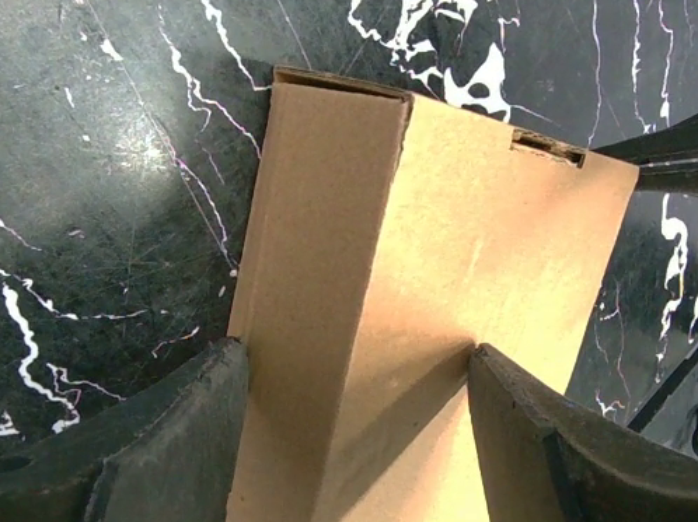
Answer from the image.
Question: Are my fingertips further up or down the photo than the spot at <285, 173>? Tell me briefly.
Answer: In the photo, the fingertips appear further down.

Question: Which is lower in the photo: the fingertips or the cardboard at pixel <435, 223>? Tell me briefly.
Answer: In the photo, the fingertips appear lower than the cardboard at pixel <435, 223>.

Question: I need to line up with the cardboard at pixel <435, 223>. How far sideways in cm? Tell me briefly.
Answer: 1.6 centimetres right.

